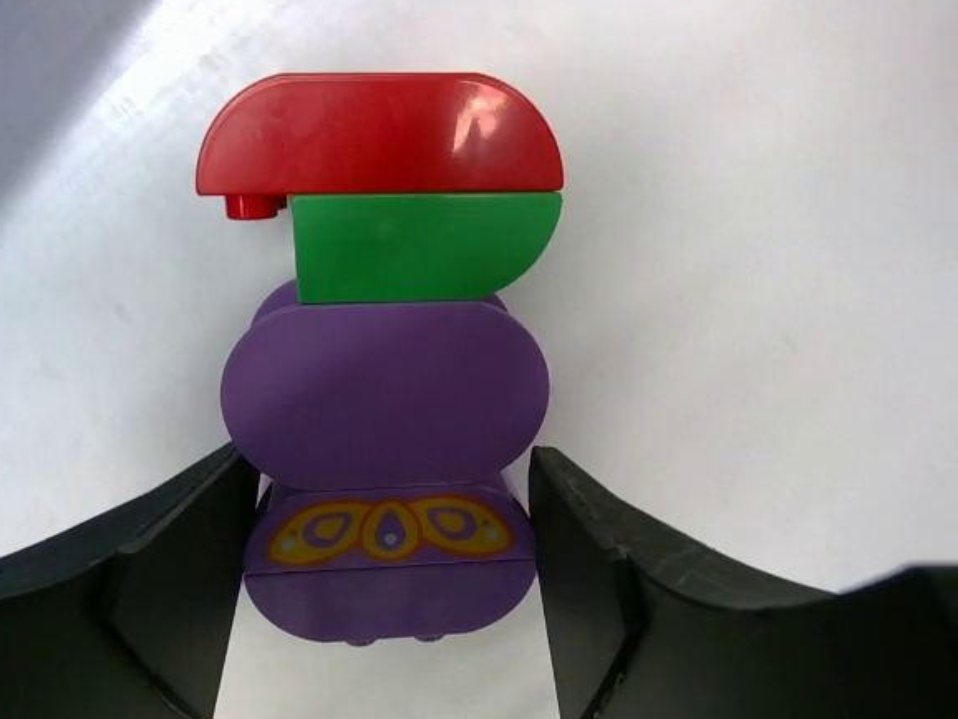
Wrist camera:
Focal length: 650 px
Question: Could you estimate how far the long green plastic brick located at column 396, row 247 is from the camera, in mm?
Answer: Approximately 113 millimetres

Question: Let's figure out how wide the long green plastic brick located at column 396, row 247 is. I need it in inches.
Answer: Approximately 0.7 inches

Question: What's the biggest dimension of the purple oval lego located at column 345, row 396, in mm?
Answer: Approximately 62 millimetres

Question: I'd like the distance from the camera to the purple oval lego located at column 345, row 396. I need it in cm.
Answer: Approximately 12.3 centimetres

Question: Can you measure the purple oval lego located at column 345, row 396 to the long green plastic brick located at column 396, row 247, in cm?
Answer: Approximately 2.9 centimetres

